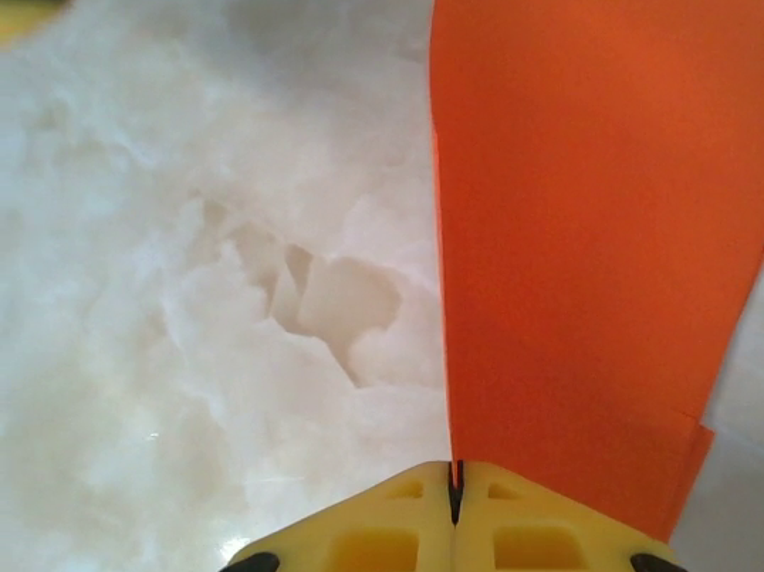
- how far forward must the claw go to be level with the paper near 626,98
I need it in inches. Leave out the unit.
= 2.9
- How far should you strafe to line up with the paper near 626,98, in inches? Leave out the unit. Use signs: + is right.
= +1.6
